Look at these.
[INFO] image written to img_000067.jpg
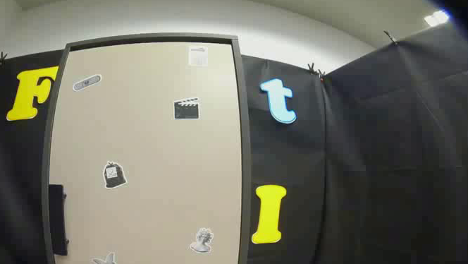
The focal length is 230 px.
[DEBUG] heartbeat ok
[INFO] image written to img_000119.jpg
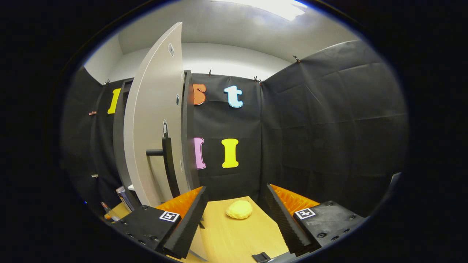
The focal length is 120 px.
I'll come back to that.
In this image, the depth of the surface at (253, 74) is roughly 149.7 centimeters.
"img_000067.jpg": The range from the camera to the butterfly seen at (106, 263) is 28.7 centimeters.
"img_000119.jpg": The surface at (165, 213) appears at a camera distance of 6.2 centimeters.
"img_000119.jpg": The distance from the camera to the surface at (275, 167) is 107.5 centimeters.
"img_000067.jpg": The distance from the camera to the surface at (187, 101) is 41.5 centimeters.
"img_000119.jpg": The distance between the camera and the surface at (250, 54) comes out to 157.2 centimeters.
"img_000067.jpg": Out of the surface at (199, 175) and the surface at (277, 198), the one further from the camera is the surface at (277, 198).
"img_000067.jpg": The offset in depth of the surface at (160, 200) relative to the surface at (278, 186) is -82.8 centimeters.
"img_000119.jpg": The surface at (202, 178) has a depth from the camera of 110.7 centimeters.
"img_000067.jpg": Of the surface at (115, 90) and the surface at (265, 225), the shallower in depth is the surface at (115, 90).
